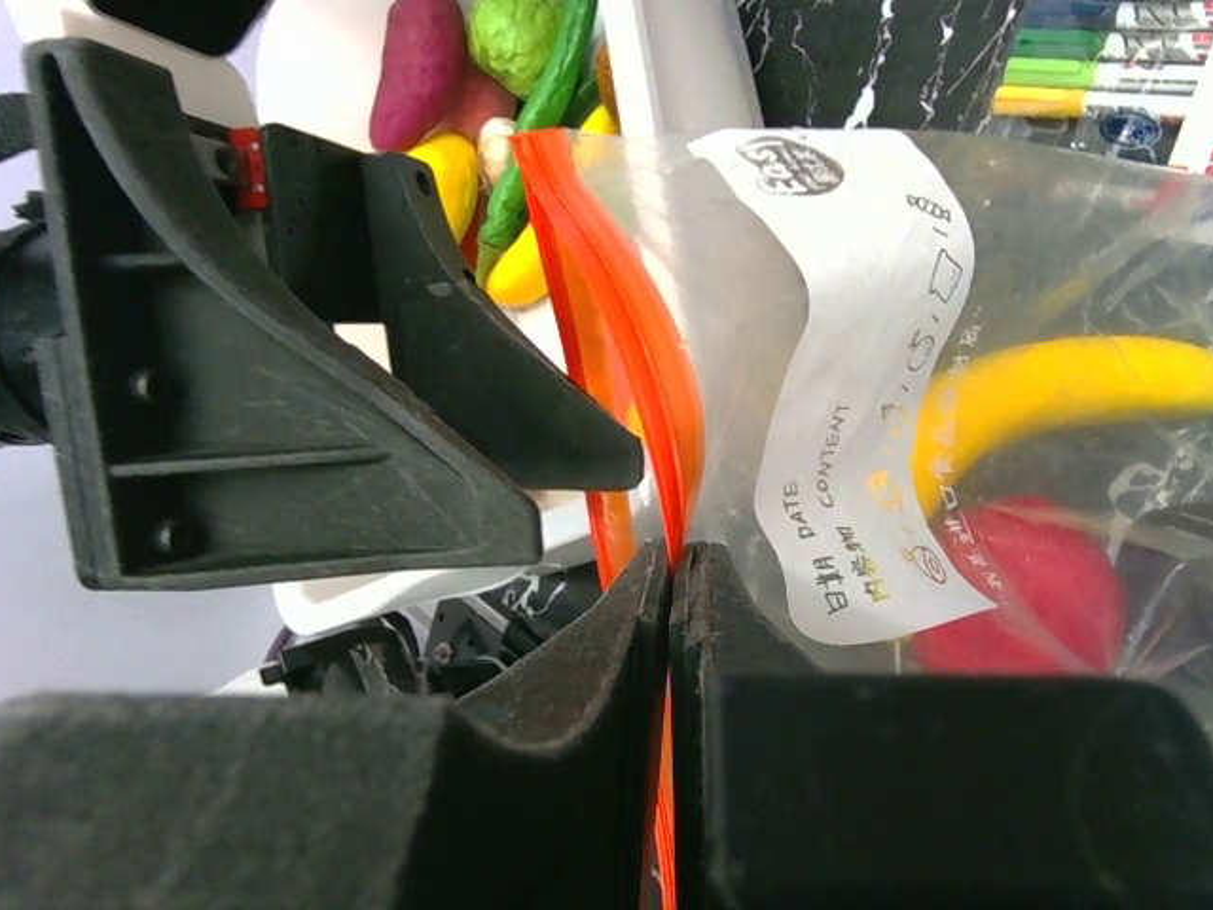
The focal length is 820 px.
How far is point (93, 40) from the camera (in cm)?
14.3
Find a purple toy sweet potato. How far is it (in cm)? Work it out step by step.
Location: (427, 48)
Edges: (382, 69), (461, 83)
Size in pixels = √((461 - 382)² + (83 - 69)²) = 80 px
Actual size ≈ 4.8 cm
Distance = focal length × actual size / size in pixels = 820 × 4.8 / 80 = 49.2 cm
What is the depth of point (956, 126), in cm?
38.3
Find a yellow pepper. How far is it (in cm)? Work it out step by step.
Location: (455, 146)
Edges: (434, 136), (474, 210)
Size in pixels = √((474 - 434)² + (210 - 136)²) = 84 px
Actual size ≈ 5.4 cm
Distance = focal length × actual size / size in pixels = 820 × 5.4 / 84 = 52.7 cm
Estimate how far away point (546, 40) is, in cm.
51.1
